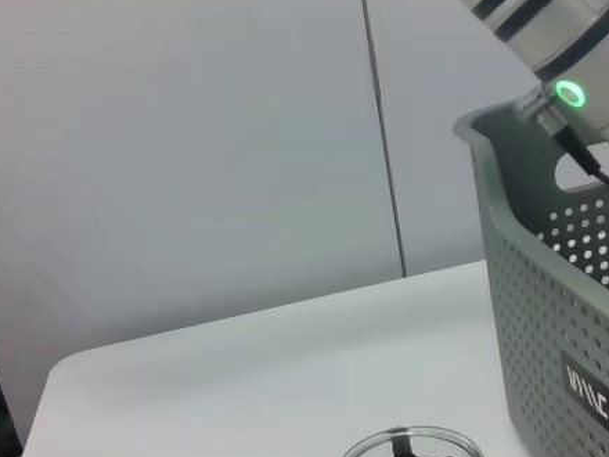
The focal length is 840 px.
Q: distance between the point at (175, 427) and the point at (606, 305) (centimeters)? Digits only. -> 35.7
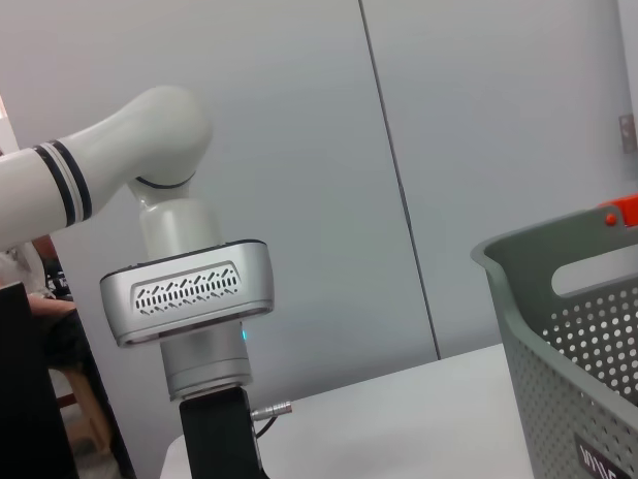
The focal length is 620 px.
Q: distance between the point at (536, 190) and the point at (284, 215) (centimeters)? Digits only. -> 29.6
